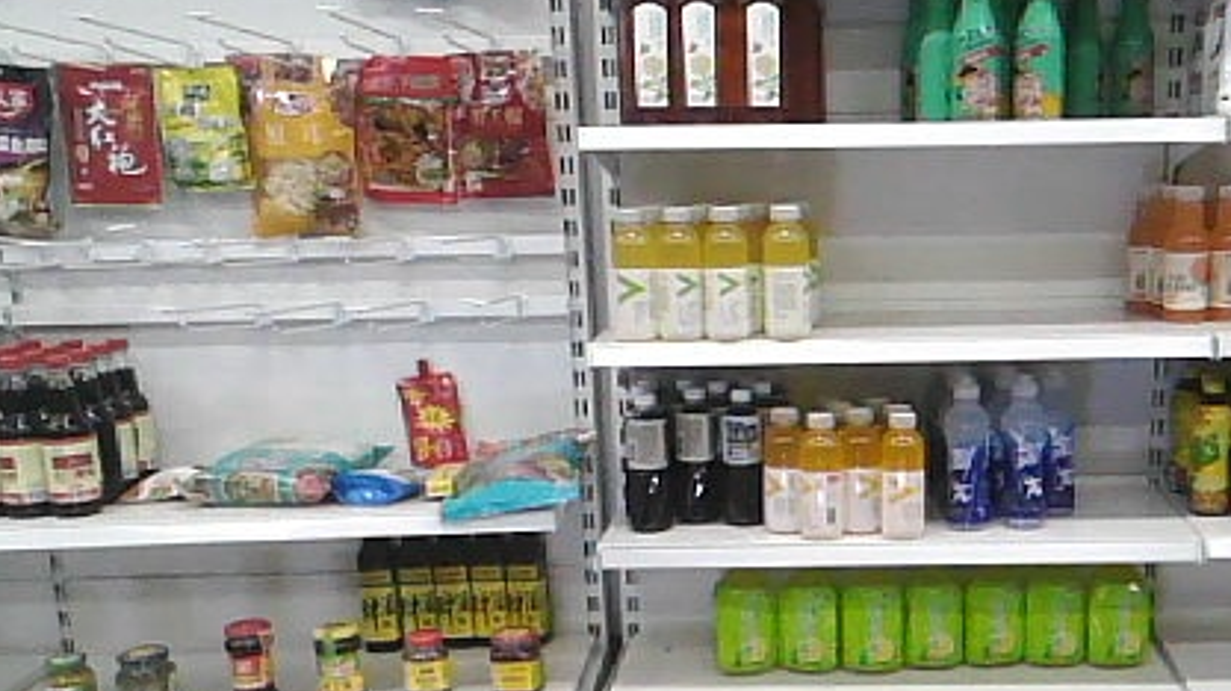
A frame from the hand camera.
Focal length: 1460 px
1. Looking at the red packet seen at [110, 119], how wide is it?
about 13.2 cm
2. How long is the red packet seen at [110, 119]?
about 20.4 cm
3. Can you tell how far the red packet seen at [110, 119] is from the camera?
about 223.5 cm
